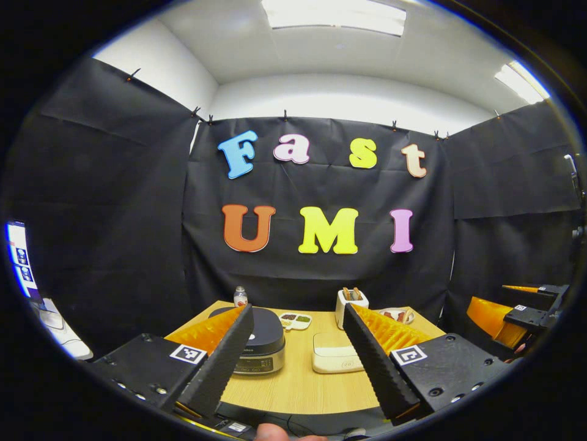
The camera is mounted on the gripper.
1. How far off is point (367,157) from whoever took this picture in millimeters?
1096 millimeters
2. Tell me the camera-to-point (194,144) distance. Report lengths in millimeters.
1091 millimeters
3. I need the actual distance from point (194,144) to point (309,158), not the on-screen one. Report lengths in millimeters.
772 millimeters
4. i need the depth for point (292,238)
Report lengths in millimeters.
1062 millimeters
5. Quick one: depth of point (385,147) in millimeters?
1102 millimeters
